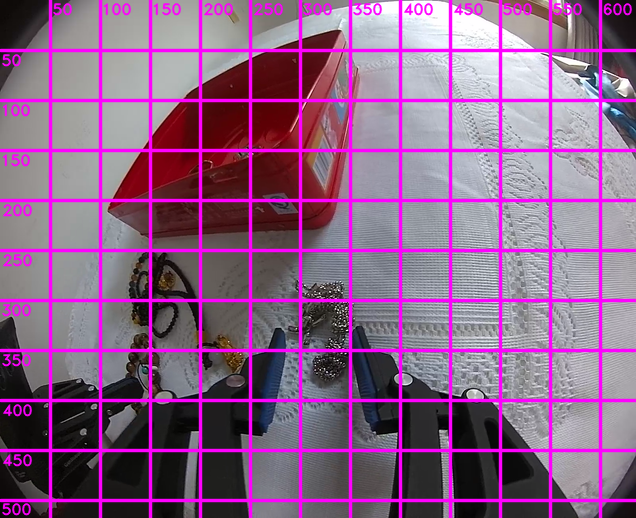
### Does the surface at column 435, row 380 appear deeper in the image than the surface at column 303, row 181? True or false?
False

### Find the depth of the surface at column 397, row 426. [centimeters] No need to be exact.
6 cm

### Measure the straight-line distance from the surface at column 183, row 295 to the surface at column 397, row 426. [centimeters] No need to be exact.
18 cm

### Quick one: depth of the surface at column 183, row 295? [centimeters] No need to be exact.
18 cm

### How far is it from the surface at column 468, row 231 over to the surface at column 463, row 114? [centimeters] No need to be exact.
12 cm

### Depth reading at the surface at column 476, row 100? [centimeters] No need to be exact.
15 cm

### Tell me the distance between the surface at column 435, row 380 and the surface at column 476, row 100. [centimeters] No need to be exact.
24 cm

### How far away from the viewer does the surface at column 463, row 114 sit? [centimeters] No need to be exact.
15 cm

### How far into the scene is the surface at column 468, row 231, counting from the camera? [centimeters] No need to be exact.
12 cm

